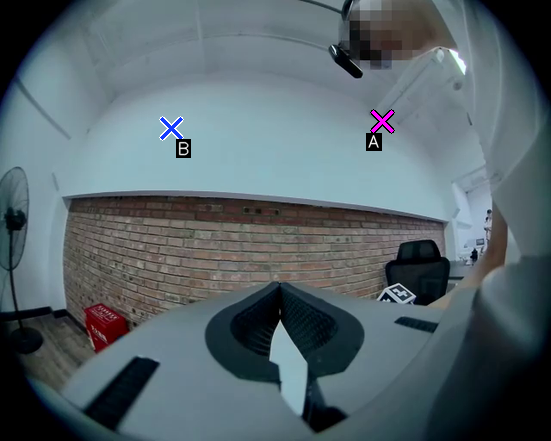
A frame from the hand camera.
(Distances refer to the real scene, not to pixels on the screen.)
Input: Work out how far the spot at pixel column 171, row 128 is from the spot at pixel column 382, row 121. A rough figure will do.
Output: approximately 2410 mm
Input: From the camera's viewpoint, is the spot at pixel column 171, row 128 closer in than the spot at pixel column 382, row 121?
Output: yes
